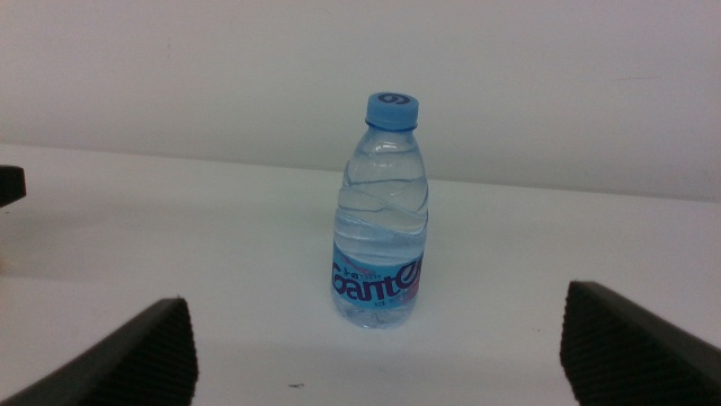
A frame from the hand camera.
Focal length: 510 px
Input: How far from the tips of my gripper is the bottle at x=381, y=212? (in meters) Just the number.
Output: 0.212
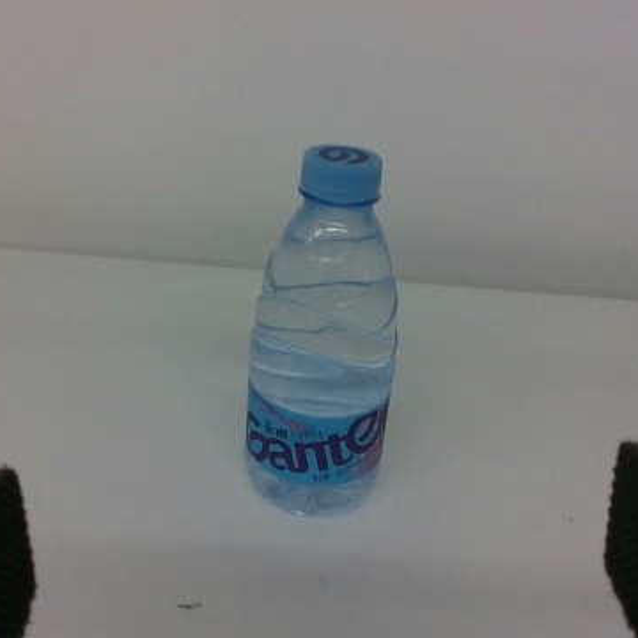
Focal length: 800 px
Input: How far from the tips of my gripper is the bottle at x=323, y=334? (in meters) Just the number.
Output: 0.213
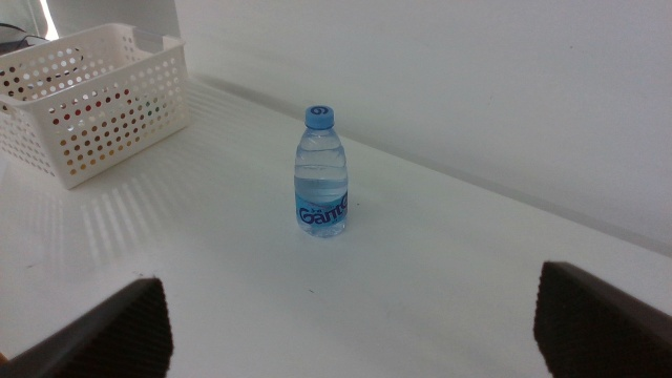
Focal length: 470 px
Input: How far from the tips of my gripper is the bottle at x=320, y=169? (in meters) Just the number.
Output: 0.431
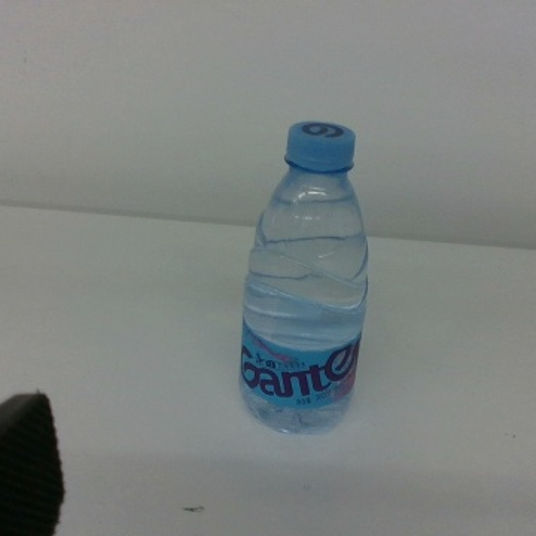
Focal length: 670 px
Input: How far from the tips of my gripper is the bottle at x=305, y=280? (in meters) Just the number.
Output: 0.212
